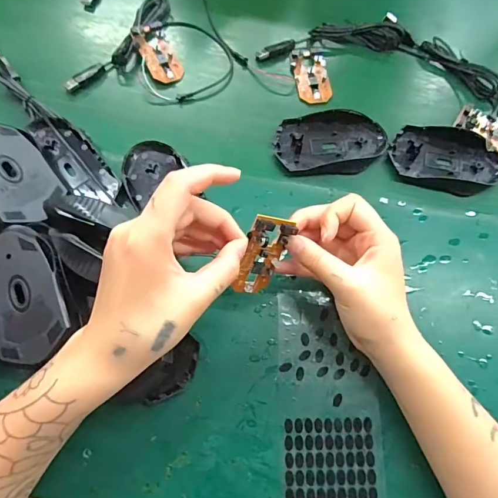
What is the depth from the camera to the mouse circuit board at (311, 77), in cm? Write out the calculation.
Opposite edges: (305, 50), (316, 104)
True size across the view ≈ 6.1 cm
Apparent size = √((316 - 305)² + (104 - 50)²) = 55 px
Focal length ≈ 400 px
Depth = focal length · true size / apparent size = 400 · 6.1 / 55 = 44.4 cm
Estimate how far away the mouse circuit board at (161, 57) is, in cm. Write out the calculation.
Opposite edges: (142, 31), (174, 84)
True size across the view ≈ 6.7 cm
Apparent size = √((174 - 142)² + (84 - 31)²) = 62 px
Depth = focal length · true size / apparent size = 400 · 6.7 / 62 = 43.2 cm
